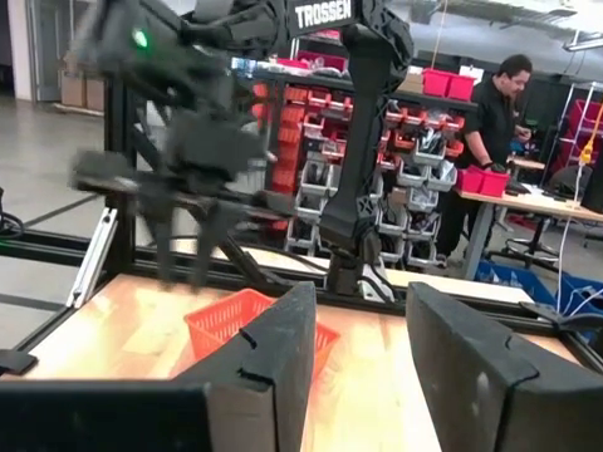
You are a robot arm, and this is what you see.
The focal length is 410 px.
When the surface at (228, 314) and the surface at (596, 291) are compared by camera distance, the farther is the surface at (596, 291).
Depth comparison of the person at pixel (496, 126) and the surface at (153, 348): the farther is the person at pixel (496, 126).
Out of the surface at (427, 191) and the surface at (459, 37), the one further from the camera is the surface at (459, 37).
Of the surface at (456, 314) and the surface at (456, 290), the lower depth value goes to the surface at (456, 314).
Going straight from the surface at (459, 37) to the person at pixel (496, 126) covers 285 centimetres.
